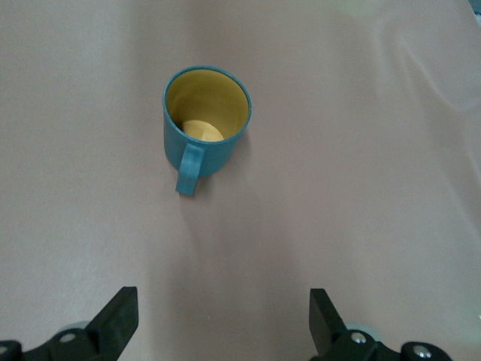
End effector frame, image vertical: up or down toward the cup at pixel (207, 121)? Answer "missing" if you can't see it. -> Up
